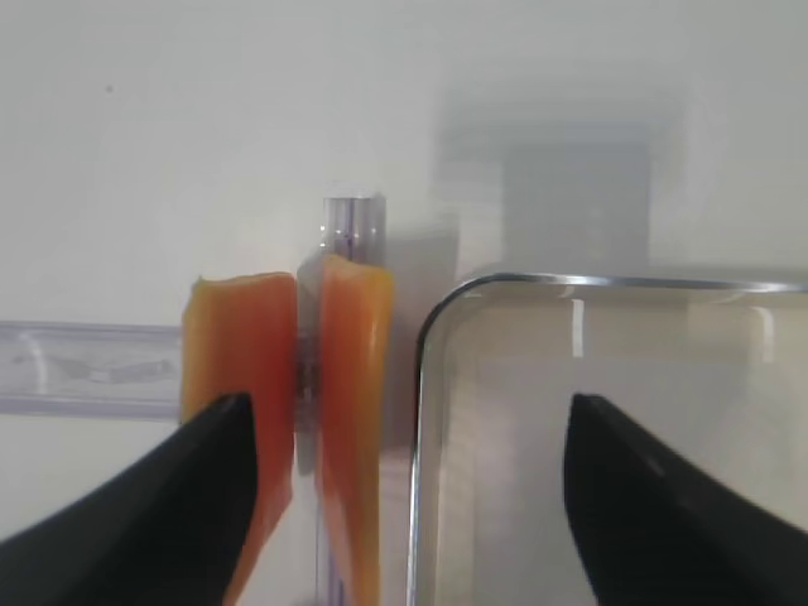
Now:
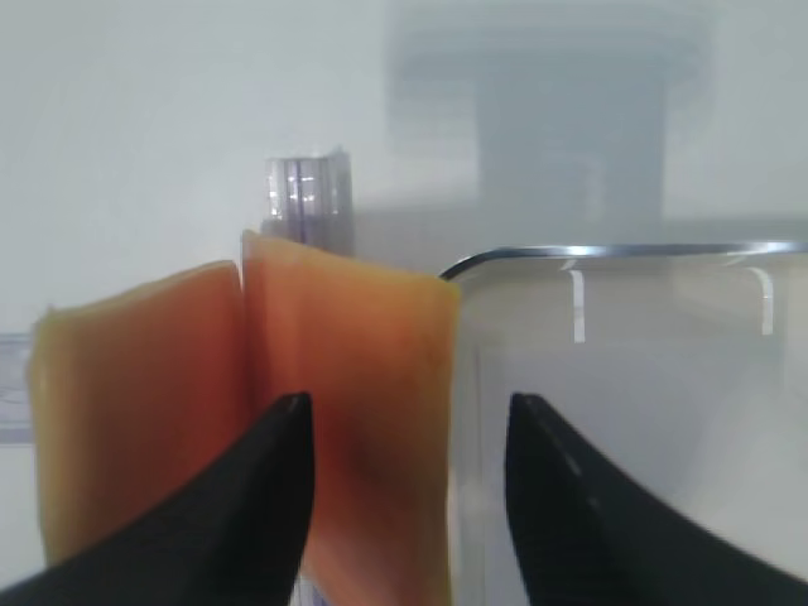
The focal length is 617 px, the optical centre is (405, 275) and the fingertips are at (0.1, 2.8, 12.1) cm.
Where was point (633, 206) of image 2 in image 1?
[625, 249]
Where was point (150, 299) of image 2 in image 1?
[249, 286]
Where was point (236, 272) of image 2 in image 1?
[294, 282]
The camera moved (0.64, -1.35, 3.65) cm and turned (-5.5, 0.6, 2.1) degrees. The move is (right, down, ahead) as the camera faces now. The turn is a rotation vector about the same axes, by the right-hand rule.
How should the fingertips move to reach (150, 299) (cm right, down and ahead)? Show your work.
In image 1: (249, 286)
Lens distortion: small
Corrected for the turn = (249, 286) rotated by (5.5, -0.6, -2.1) degrees = (241, 233)
Disparity in x = 241 - 150 = 91 px
Pixels from centre = 241 - 405 = -164 px
Depth = (focal length * move right - pixels from centre * move ahead) / disparity = (617 * 0.64 - (-164) * 3.65) / 91 = (394.88 - (-598.6)) / 91 = 993.48 / 91 = 10.9 cm
Right of the camera = (x - centre x) * depth / focal length = (150 - 405) * 10.9 / 617 = -4.5 cm
Down from the camera = (y - centre y) * depth / focal length = (299 - 275) * 10.9 / 617 = 0.4 cm
Offset = (right, down, depth) - fingertips = (-4.5, 0.4, 10.9) - (0.1, 2.8, 12.1) = (-4.6, -2.4, -1.2) cm
Between the fingers? no
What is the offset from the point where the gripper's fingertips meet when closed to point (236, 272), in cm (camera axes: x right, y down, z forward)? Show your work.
In image 1: (294, 282)
Lens distortion: small
Corrected for the turn = (294, 282) rotated by (5.5, -0.6, -2.1) degrees = (286, 227)
Disparity in x = 286 - 236 = 50 px
Pixels from centre = 286 - 405 = -119 px
Depth = (focal length * move right - pixels from centre * move ahead) / disparity = (617 * 0.64 - (-119) * 3.65) / 50 = (394.88 - (-434.35)) / 50 = 829.23 / 50 = 16.6 cm
Right of the camera = (x - centre x) * depth / focal length = (236 - 405) * 16.6 / 617 = -4.5 cm
Down from the camera = (y - centre y) * depth / focal length = (272 - 275) * 16.6 / 617 = -0.1 cm
Offset = (right, down, depth) - fingertips = (-4.5, -0.1, 16.6) - (0.1, 2.8, 12.1) = (-4.6, -2.9, 4.5) cm
Between the fingers? no
